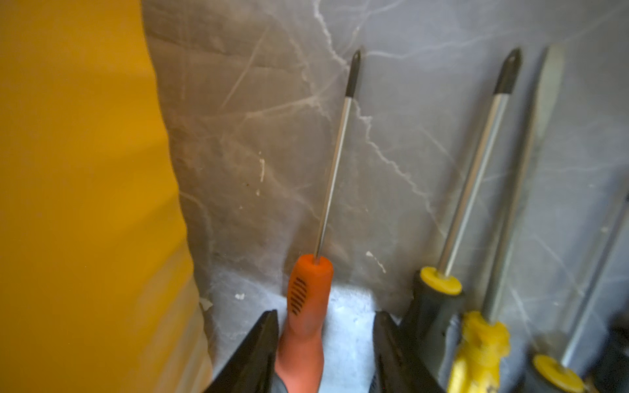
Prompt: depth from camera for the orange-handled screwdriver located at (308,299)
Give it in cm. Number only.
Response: 8.9

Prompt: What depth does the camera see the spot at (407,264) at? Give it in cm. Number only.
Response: 9.4

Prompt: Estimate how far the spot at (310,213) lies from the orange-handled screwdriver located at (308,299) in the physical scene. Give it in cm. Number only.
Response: 3.2

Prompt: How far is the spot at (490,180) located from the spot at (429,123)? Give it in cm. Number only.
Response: 3.0

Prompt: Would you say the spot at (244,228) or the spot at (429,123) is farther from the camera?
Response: spot at (244,228)

